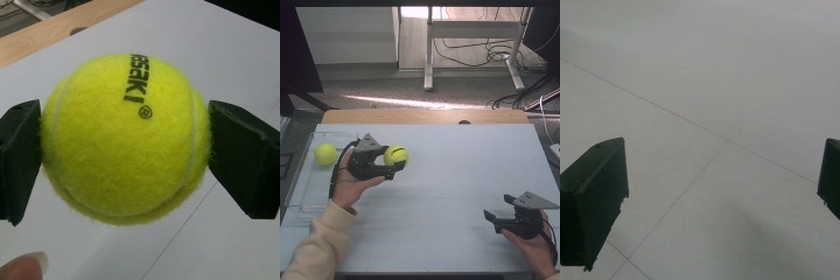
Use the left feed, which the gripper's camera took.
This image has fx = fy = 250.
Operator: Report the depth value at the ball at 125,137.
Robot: 8.6 cm
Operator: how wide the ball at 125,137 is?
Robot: 6.6 cm
